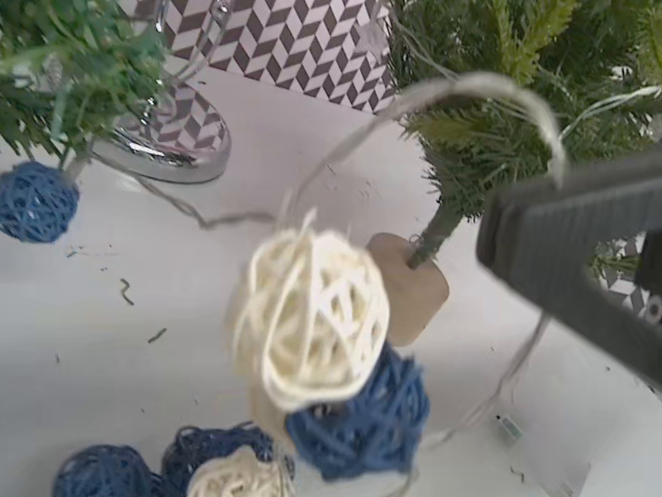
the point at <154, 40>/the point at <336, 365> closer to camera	the point at <336, 365>
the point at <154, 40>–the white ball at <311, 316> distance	105 mm
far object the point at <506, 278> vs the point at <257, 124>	the point at <257, 124>
